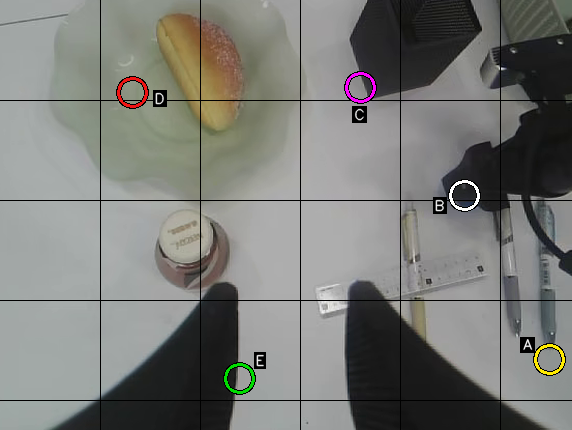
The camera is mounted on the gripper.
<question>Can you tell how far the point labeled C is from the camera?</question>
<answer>About 0.521 meters.</answer>
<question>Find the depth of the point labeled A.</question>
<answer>About 0.494 meters.</answer>
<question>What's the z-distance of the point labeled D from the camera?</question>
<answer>About 0.485 meters.</answer>
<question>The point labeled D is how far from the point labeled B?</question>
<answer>About 0.324 meters.</answer>
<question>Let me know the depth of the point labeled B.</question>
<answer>About 0.454 meters.</answer>
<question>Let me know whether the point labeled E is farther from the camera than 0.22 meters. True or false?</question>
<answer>True.</answer>
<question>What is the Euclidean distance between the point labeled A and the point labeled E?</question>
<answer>About 0.292 meters.</answer>
